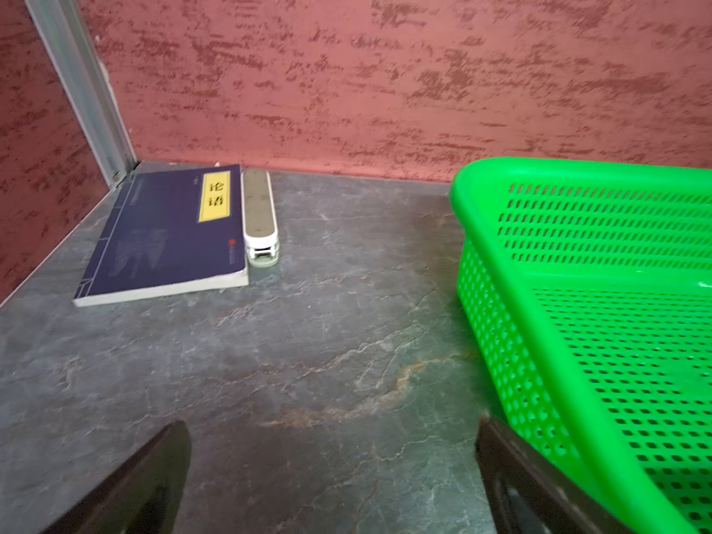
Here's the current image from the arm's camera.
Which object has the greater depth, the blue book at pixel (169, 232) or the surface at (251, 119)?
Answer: the surface at (251, 119)
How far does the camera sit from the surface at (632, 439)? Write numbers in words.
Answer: twenty centimetres
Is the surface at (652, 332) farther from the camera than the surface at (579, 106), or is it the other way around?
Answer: the surface at (579, 106)
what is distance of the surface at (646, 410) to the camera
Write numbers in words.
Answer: twenty-two centimetres
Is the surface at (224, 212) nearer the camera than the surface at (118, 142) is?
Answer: yes
